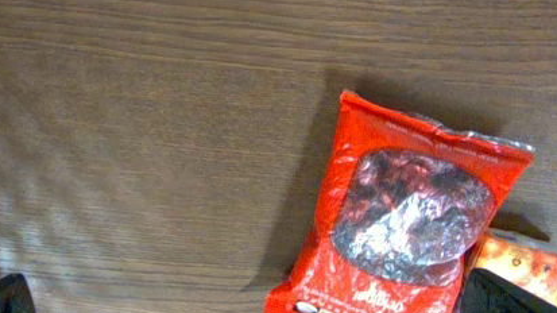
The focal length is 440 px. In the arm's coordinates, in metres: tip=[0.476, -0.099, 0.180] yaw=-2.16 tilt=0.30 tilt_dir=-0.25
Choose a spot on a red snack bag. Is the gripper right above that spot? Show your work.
Red snack bag: at (418, 182)
Spot straight below the gripper: (280, 143)
Error right in the image ≈ 0.080 m
Error up in the image ≈ -0.015 m
Image right, in the arm's axes = (cos(yaw), sin(yaw)) = (cos(-2.16), sin(-2.16)) = (-0.556, -0.831)
Image up, in the arm's axes = (-sin(yaw), cos(yaw)) = (0.831, -0.556)
Move = error right * image right + error up * image up = 0.080 * (-0.556, -0.831) + (-0.015) * (0.831, -0.556) = (-0.057, -0.058) m
Goal = tip + move = (0.476, -0.099) + (-0.057, -0.058) = (0.419, -0.157) m
Distance to move = sqrt((-0.057)^2 + (-0.058)^2) = 0.081 m
Lined up (within 0.02 m)? 0.081 >= 0.02, so no
